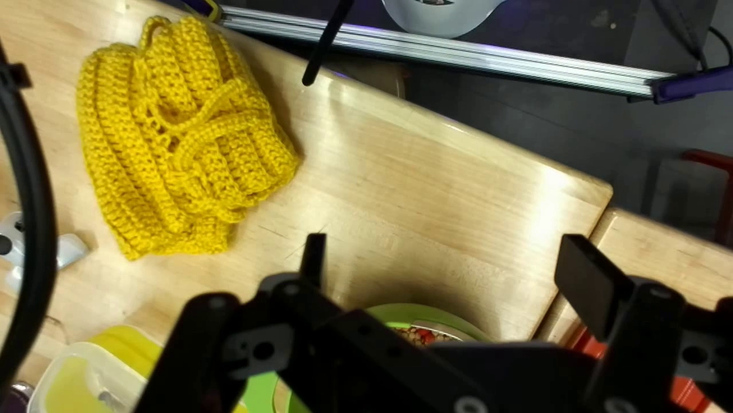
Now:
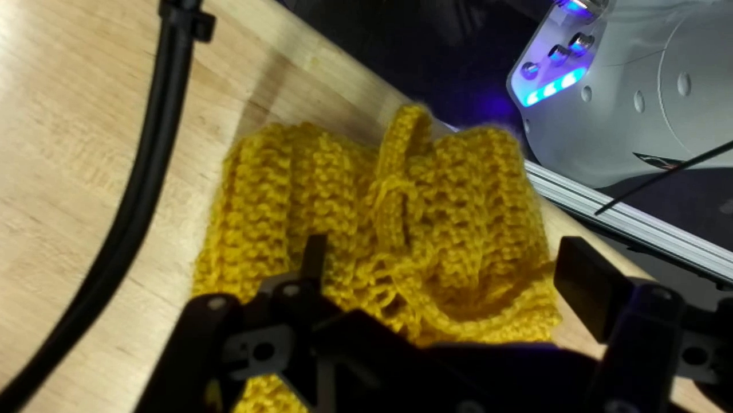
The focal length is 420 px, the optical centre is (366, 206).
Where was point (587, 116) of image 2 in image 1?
out of view
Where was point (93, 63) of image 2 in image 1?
[33, 43]
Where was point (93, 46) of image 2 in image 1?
[30, 34]
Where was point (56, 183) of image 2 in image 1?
[38, 108]
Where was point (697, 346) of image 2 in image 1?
on the gripper
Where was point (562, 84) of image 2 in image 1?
out of view
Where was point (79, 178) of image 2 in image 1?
[46, 103]
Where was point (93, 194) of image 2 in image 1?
[54, 110]
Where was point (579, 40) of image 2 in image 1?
out of view
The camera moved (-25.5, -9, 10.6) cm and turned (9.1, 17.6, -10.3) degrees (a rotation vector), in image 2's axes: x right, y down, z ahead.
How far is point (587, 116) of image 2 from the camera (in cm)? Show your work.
In image 1: out of view, so can't triangulate
Depth ≈ 33.2 cm
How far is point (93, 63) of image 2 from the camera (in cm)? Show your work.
In image 1: (33, 43)
Lens distortion: small
Corrected for the turn = (33, 43) rotated by (-9.1, -17.6, 10.3) degrees = (-168, -12)
Shift in x = -168 - 93 = -261 px
Pixels from centre = -168 - 366 = -534 px
Depth = (focal length · move right - pixels from centre · move ahead) / shift = (420 · (-25.5) - (-534) · 10.6) / (-261) = (-10710 - (-5660.4)) / (-261) = -5049.6 / (-261) = 19.3 cm
